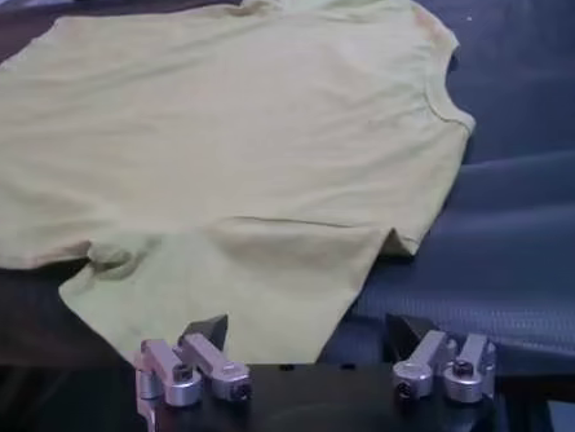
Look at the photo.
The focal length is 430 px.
If I drew a straight line from the surface at column 85, row 234 to the surface at column 438, row 127, how long would it be? Use a full sentence.
From the surface at column 85, row 234 to the surface at column 438, row 127 it is 12.0 inches.

Which object lies further away from the lens, the surface at column 415, row 248 or the surface at column 85, row 234? Use a full sentence.
Depth comparison of the surface at column 415, row 248 and the surface at column 85, row 234: the farther is the surface at column 85, row 234.

Tell me the distance from the camera to the surface at column 85, row 102. Use a full sentence.
The distance between the lens and the surface at column 85, row 102 is 19.1 inches.

What's the distance to the surface at column 308, row 283 from the camera position? Use a full sentence.
The z-distance from the camera to the surface at column 308, row 283 is 10.5 inches.

Distance from camera: which is greater, the surface at column 3, row 344 or the surface at column 549, row 392? Use a full sentence.
Of the pair the surface at column 3, row 344 and the surface at column 549, row 392, the one farther out is the surface at column 3, row 344.

I want to know how far the surface at column 438, row 127 is from the camera. Use a full sentence.
Looking through the camera, the surface at column 438, row 127 is about 14.6 inches away.

Find the real distance, not the image one, between the surface at column 549, row 392 and the surface at column 308, row 283. Use a full sentence.
Taking depth into account, the surface at column 549, row 392 and the surface at column 308, row 283 are 5.5 inches apart.

